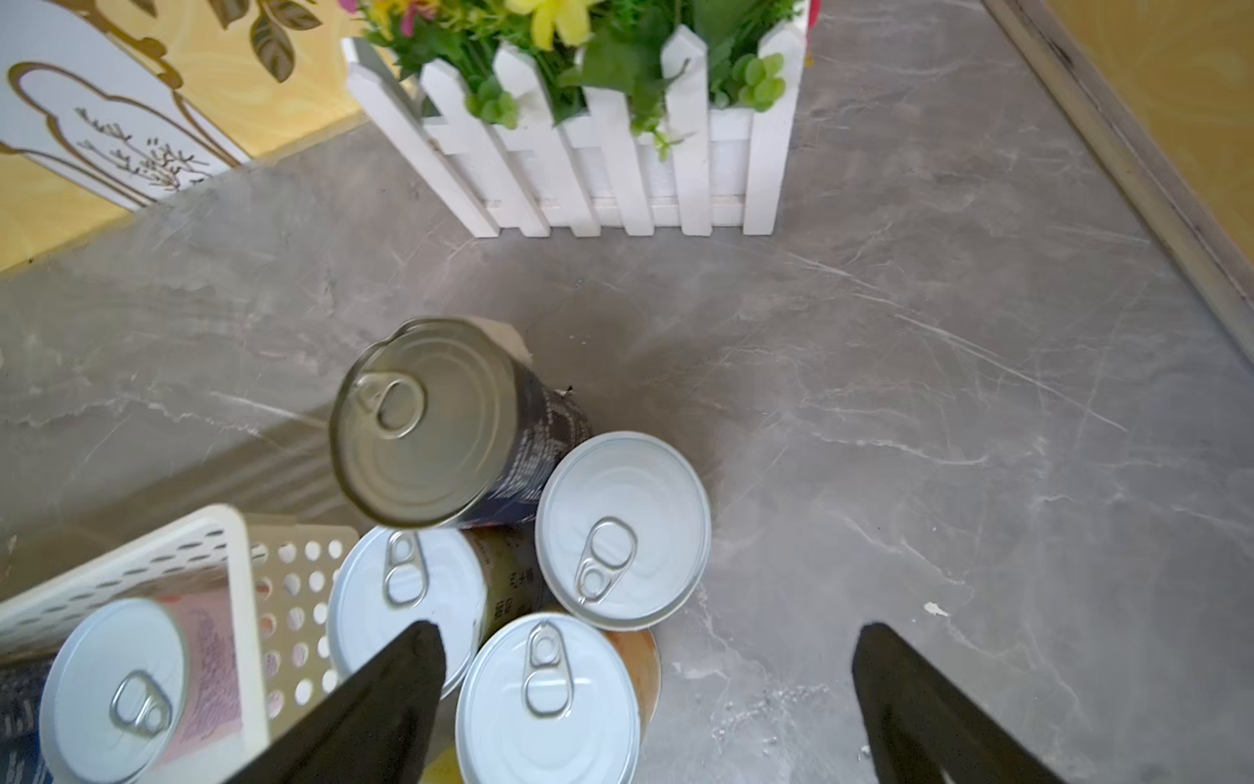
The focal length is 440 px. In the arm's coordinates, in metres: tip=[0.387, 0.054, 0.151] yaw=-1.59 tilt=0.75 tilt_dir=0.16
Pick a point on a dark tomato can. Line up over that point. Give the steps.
Dark tomato can: pixel (454, 434)
Going straight down, the gripper lands at: (677, 592)
Error right in the picture ~ -0.074 m
Error up in the picture ~ 0.053 m
Picture right, in the arm's axes = (cos(yaw), sin(yaw)) = (cos(-1.59), sin(-1.59)) = (-0.019, -1.000)
Picture up, in the arm's axes = (-sin(yaw), cos(yaw)) = (1.000, -0.019)
Move = error right * picture right + error up * picture up = -0.074 * (-0.019, -1.000) + 0.053 * (1.000, -0.019) = (0.054, 0.073) m
Goal = tip + move = (0.387, 0.054) + (0.054, 0.073) = (0.441, 0.127) m
Length of the move = sqrt(0.054**2 + 0.073**2) = 0.091 m
Lined up to begin with (within 0.02 m)? 0.091 >= 0.02, so no
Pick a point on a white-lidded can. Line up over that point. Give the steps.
White-lidded can: pixel (624, 502)
Going straight down, the gripper lands at: (677, 592)
Error right in the picture ~ -0.022 m
Error up in the picture ~ 0.034 m
Picture right, in the arm's axes = (cos(yaw), sin(yaw)) = (cos(-1.59), sin(-1.59)) = (-0.019, -1.000)
Picture up, in the arm's axes = (-sin(yaw), cos(yaw)) = (1.000, -0.019)
Move = error right * picture right + error up * picture up = -0.022 * (-0.019, -1.000) + 0.034 * (1.000, -0.019) = (0.034, 0.021) m
Goal = tip + move = (0.387, 0.054) + (0.034, 0.021) = (0.421, 0.075) m
Length of the move = sqrt(0.034**2 + 0.021**2) = 0.040 m
Lined up to begin with (within 0.02 m)? 0.040 >= 0.02, so no
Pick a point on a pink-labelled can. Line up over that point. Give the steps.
Pink-labelled can: pixel (141, 692)
Going straight down, the gripper lands at: (677, 592)
Error right in the picture ~ -0.244 m
Error up in the picture ~ -0.045 m
Picture right, in the arm's axes = (cos(yaw), sin(yaw)) = (cos(-1.59), sin(-1.59)) = (-0.019, -1.000)
Picture up, in the arm's axes = (-sin(yaw), cos(yaw)) = (1.000, -0.019)
Move = error right * picture right + error up * picture up = -0.244 * (-0.019, -1.000) + (-0.045) * (1.000, -0.019) = (-0.040, 0.245) m
Goal = tip + move = (0.387, 0.054) + (-0.040, 0.245) = (0.347, 0.299) m
Length of the move = sqrt((-0.040)**2 + 0.245**2) = 0.248 m
Lined up to begin with (within 0.02 m)? 0.248 >= 0.02, so no
